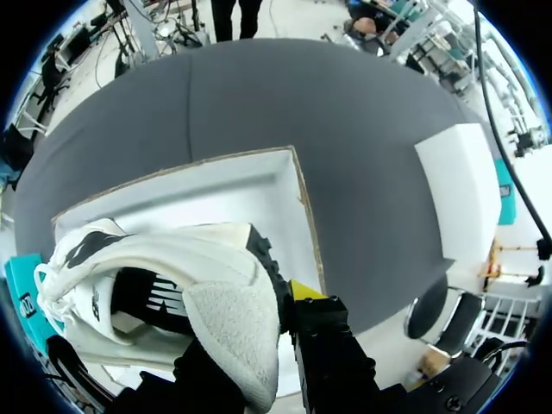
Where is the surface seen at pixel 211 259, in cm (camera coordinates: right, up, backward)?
(-2.8, -2.1, -7.4)

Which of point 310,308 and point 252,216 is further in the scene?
point 252,216

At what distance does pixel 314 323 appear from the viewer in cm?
7.3

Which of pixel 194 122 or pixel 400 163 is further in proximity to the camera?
pixel 400 163

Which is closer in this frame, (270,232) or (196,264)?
(196,264)

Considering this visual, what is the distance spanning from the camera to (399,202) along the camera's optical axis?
300mm

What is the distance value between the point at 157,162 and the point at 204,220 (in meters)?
0.128

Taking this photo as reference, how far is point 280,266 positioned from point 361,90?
40.4 cm

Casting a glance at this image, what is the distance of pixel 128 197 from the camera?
6.38 inches

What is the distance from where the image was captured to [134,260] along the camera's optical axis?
0.220 feet

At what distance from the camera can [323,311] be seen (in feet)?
0.263

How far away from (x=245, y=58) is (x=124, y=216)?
37.6 cm

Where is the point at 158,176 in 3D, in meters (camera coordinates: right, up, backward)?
(-0.112, 0.033, -0.144)

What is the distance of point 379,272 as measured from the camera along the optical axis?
281 millimetres

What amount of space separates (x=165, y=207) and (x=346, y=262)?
0.293 meters

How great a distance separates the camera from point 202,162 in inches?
5.94

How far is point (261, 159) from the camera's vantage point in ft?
0.564

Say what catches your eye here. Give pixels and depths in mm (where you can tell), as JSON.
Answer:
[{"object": "open white shoebox", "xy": [216, 185]}, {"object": "shoe", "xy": [197, 259], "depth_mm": 72}]
